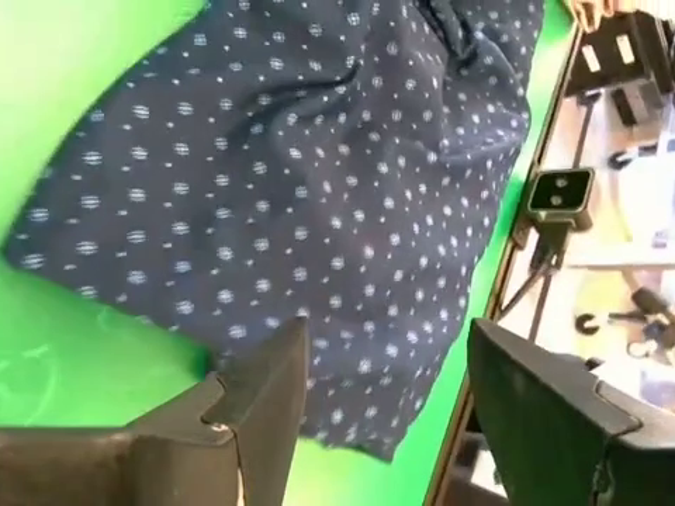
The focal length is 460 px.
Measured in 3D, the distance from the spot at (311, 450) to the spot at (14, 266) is 16.4 centimeters.
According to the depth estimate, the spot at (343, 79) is 21.3 centimeters from the camera.
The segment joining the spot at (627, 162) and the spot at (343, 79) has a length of 339.8 centimeters.
